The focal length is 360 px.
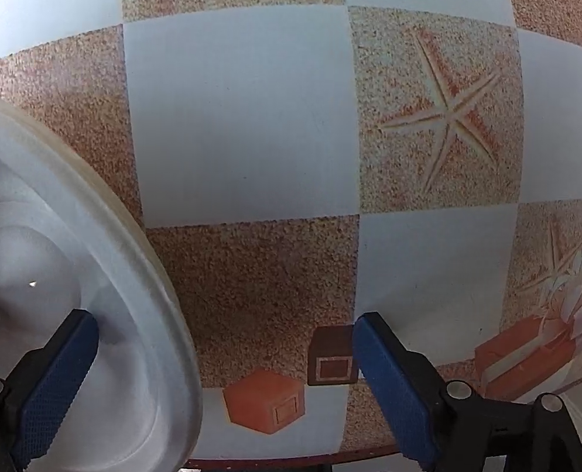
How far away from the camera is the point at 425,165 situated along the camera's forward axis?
10.1 centimetres

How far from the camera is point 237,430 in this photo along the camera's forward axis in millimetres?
127

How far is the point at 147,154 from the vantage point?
0.297 feet

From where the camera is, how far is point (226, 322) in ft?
0.36

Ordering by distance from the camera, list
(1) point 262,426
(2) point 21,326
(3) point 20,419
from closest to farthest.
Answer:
1. (3) point 20,419
2. (2) point 21,326
3. (1) point 262,426

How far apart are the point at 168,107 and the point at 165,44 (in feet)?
0.06

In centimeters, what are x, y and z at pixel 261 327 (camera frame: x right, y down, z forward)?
(-0.9, 2.9, 11.2)

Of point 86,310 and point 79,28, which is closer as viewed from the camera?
point 79,28

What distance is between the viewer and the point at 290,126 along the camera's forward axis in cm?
9.3

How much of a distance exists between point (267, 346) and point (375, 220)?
5.2cm

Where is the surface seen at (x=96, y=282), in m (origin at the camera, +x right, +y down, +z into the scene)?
(-0.057, 0.014, 0.096)

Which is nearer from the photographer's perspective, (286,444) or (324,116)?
(324,116)

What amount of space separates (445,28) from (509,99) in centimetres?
3.2

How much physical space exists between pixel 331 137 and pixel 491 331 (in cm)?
10.1

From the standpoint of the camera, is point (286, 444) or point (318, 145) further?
point (286, 444)

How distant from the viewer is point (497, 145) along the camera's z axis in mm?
102

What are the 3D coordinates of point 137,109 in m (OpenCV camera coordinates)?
(-0.040, -0.034, 0.086)

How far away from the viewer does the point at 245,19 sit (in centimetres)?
8.2

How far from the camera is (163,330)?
0.183 feet

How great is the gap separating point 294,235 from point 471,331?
3.24 inches

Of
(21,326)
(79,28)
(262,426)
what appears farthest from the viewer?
(262,426)

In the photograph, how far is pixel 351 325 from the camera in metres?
0.12

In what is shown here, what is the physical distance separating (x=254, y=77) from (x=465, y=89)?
6.4cm
